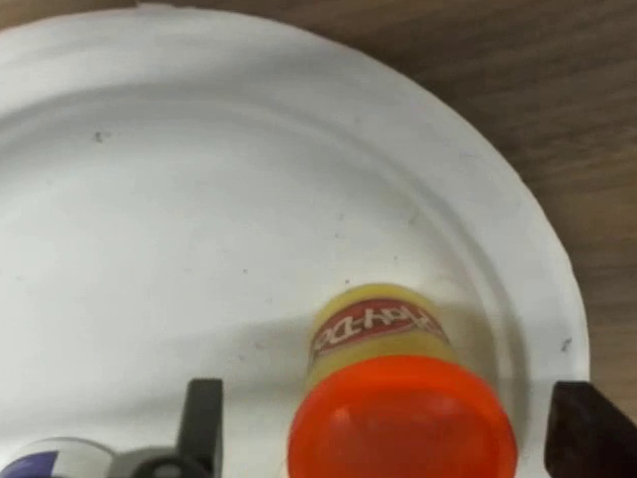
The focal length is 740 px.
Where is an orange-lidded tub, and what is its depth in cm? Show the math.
Pixel: (399, 441)
Edges: (303, 399), (518, 450)
Size in pixels = √((518 - 303)² + (450 - 399)²) = 221 px
Real size ≈ 4.8 cm
Distance = focal length × real size / size in pixels = 740 × 4.8 / 221 = 16.1 cm
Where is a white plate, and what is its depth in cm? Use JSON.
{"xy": [106, 217], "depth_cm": 19.5}
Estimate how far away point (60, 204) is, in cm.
19.3
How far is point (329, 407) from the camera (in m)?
0.161
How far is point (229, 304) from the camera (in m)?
0.207
